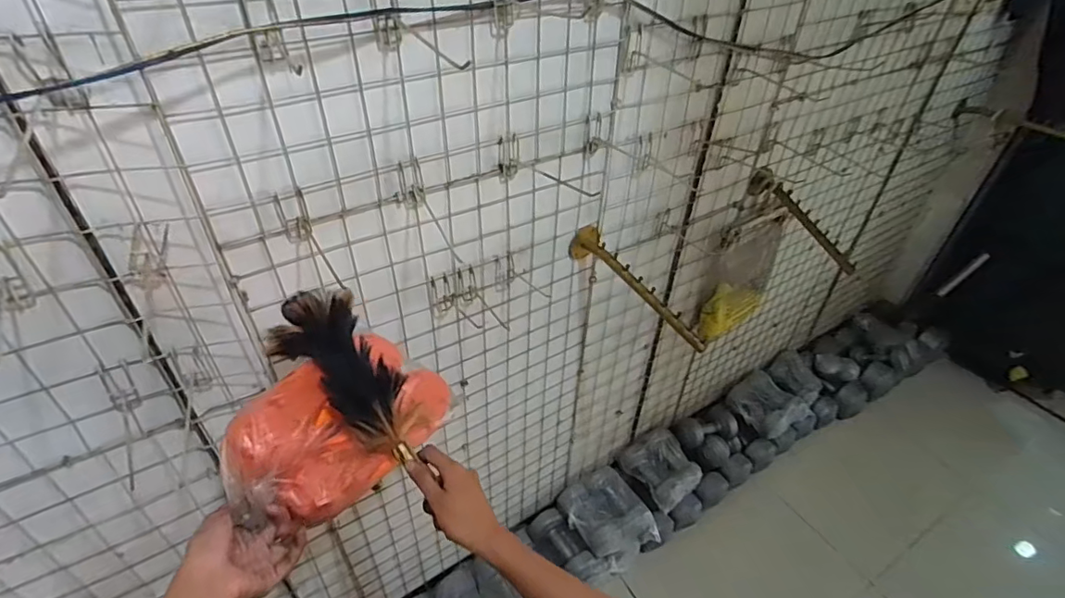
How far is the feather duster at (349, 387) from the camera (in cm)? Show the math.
Edge pixels: (287, 299), (422, 427)
True size ≈ 20.7 cm
Size in the image = √((422 − 287)² + (427 − 299)²) = 186 px
Focal length ≈ 530 px
Depth = focal length × true size ÷ size in the image = 530 × 20.7 ÷ 186 = 59.0 cm
